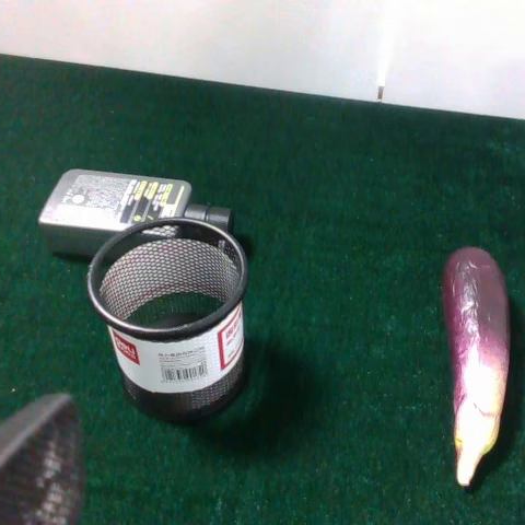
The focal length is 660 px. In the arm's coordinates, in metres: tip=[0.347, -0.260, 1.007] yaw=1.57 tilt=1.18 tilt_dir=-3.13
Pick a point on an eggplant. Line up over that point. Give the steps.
Eggplant: pixel (478, 340)
Going straight down, the gripper lands: below the image
Offset right in the image ≈ 0.106 m
Offset up in the image ≈ 0.202 m
Image right, in the arm's axes = (cos(yaw), sin(yaw)) = (cos(1.57), sin(1.57)) = (0.001, 1.000)
Image up, in the arm's axes = (-sin(yaw), cos(yaw)) = (-1.000, 0.001)
Move = offset right × image right + offset up × image up = 0.106 × (0.001, 1.000) + 0.202 × (-1.000, 0.001) = (-0.202, 0.106) m
New position = tip + move = (0.347, -0.260) + (-0.202, 0.106) = (0.145, -0.154) m
Length of the move = √((-0.202)² + 0.106²) = 0.228 m
Lined up before the move (within 0.02 m)? 0.228 ≥ 0.02, so no
